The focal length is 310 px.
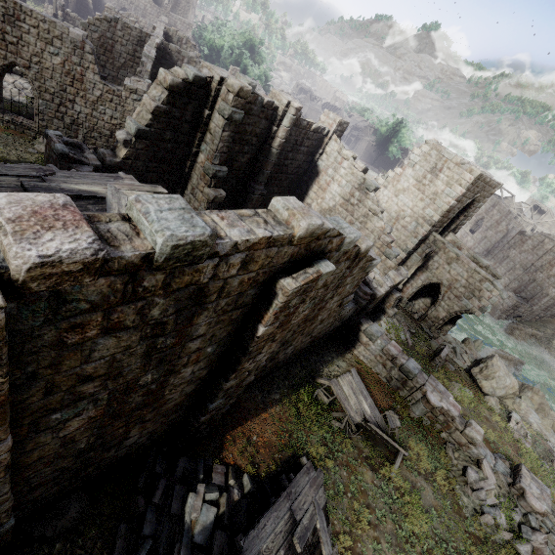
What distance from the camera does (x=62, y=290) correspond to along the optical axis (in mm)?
2664

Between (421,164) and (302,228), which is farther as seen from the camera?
(421,164)

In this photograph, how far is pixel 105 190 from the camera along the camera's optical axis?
262 inches

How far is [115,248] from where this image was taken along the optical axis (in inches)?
112

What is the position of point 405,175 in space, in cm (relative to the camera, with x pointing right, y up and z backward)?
(905, 725, -2216)

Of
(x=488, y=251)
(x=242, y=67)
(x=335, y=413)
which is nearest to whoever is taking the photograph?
(x=335, y=413)

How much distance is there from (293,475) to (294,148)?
16503mm

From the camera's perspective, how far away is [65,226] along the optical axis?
2.55 metres

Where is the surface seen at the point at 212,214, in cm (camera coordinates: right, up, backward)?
(-85, 82, -408)

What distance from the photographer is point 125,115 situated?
1909cm

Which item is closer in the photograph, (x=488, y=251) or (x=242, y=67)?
(x=488, y=251)

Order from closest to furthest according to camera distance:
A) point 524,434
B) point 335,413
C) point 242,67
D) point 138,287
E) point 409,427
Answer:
point 138,287 → point 335,413 → point 409,427 → point 524,434 → point 242,67

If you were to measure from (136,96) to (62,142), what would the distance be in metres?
9.48

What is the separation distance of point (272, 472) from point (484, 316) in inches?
1505

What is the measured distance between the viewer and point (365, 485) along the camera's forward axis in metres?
10.3

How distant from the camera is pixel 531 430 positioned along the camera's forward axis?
1733 cm

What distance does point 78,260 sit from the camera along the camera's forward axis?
8.12 feet

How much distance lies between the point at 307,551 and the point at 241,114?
14664mm

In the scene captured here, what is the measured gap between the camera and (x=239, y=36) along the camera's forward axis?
2672 inches

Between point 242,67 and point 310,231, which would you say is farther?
point 242,67

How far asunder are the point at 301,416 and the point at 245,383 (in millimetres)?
4271

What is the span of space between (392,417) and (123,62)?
102 ft

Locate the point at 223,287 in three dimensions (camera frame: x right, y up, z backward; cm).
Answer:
(-78, -15, -454)
